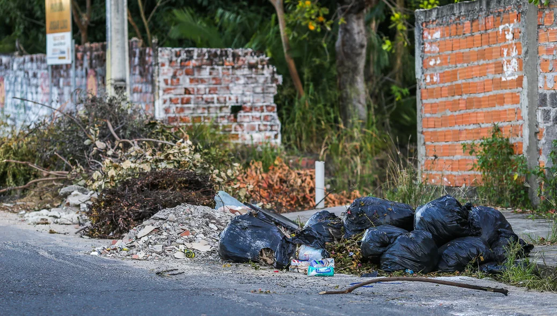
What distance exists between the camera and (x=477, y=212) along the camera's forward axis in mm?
11078

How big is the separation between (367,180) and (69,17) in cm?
617

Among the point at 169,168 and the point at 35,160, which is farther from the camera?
the point at 35,160

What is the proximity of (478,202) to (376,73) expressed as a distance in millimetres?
12076

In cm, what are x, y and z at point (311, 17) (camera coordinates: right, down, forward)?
(57, -244, 2337)

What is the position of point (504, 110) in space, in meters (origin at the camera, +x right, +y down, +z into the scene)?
(2.59, -0.55, 15.48)

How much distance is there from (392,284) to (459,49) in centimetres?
760

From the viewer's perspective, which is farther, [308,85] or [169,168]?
[308,85]

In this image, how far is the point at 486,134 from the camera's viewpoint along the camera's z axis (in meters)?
15.9

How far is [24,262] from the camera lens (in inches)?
424

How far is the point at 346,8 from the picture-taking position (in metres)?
23.4

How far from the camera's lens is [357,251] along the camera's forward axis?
35.6 ft

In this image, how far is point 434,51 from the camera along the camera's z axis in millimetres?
17156

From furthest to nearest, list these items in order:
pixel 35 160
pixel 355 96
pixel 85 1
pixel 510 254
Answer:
pixel 85 1 > pixel 355 96 > pixel 35 160 > pixel 510 254

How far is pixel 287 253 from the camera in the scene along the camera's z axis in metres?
10.7

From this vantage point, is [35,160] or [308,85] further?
[308,85]

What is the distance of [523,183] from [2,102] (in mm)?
18284

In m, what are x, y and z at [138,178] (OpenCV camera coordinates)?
(-1.59, 0.23, 15.29)

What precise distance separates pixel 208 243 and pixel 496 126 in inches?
192

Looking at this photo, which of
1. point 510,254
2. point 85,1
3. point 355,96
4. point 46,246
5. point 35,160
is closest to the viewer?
point 510,254

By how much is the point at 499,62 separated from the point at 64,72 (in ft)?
41.1

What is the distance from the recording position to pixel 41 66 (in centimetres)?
2758

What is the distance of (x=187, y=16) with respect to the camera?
27641 mm
